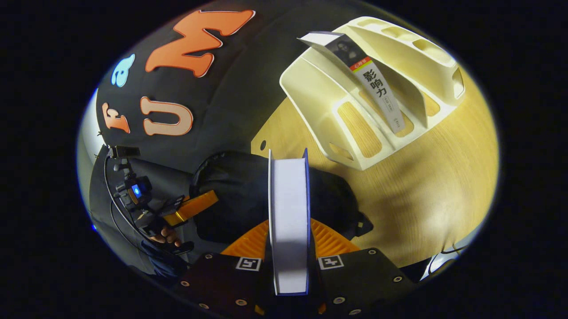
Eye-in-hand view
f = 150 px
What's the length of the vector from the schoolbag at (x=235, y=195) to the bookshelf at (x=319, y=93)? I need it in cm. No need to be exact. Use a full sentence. The estimated distance from the bookshelf at (x=319, y=93) to the schoolbag at (x=235, y=195) is 33 centimetres.
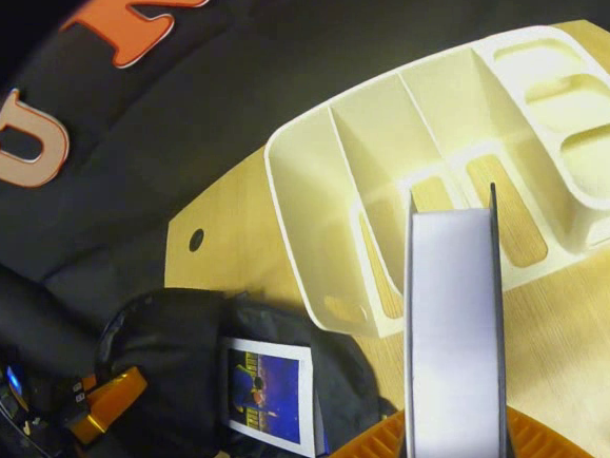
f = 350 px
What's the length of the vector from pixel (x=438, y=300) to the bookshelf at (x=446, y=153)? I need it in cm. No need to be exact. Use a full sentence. The estimated distance from the bookshelf at (x=446, y=153) to pixel (x=438, y=300) is 37 centimetres.
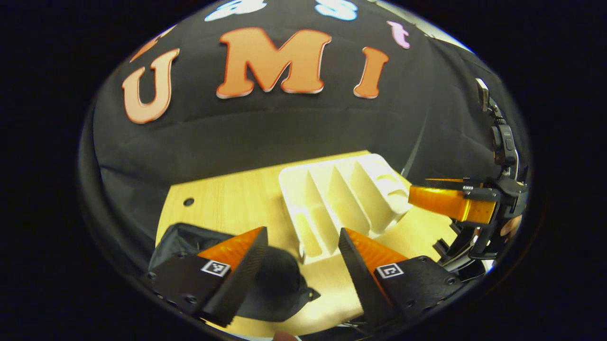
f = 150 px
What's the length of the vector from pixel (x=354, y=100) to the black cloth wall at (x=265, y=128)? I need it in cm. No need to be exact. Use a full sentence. The estimated distance from the black cloth wall at (x=265, y=128) to pixel (x=354, y=100) is 42 centimetres.
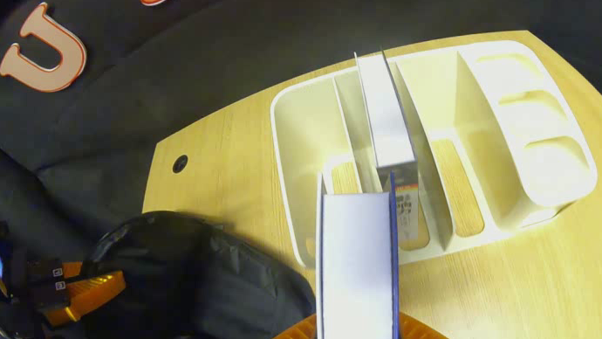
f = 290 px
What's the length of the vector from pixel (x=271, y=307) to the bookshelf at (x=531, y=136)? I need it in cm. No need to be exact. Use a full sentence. The estimated distance from the bookshelf at (x=531, y=136) to pixel (x=271, y=307) is 40 centimetres.
